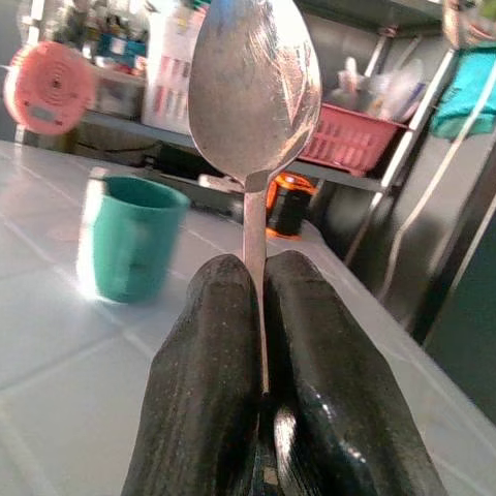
<question>Jaw opening for the teal mug (inches)?</question>
<answer>3.1 inches.</answer>
<question>The teal mug length (inches)?</question>
<answer>4.5 inches.</answer>
<question>How far does the teal mug lie from the point of view of this shot (inches)?</question>
<answer>12.7 inches.</answer>
